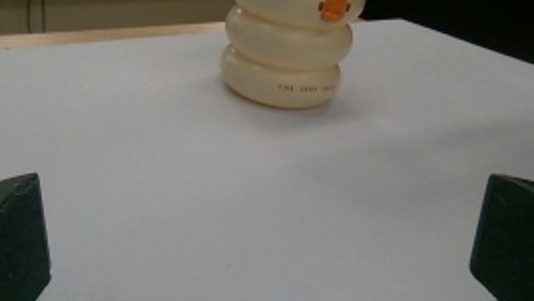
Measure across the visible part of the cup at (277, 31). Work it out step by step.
Real size ≈ 9.8 cm
Opposite edges: (225, 24), (351, 43)
Size in pixels = √((351 − 225)² + (43 − 24)²) = 127 px
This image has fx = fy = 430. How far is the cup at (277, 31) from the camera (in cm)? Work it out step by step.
Distance from the camera = focal length × real size ÷ size in pixels = 430 × 9.8 ÷ 127 = 33.2 cm
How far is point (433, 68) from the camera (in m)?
0.487
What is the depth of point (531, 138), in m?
0.363
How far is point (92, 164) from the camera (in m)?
0.256
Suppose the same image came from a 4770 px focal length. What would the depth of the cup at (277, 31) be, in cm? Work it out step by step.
Distance from the camera = focal length × real size ÷ size in pixels = 4770 × 9.8 ÷ 127 = 368.1 cm
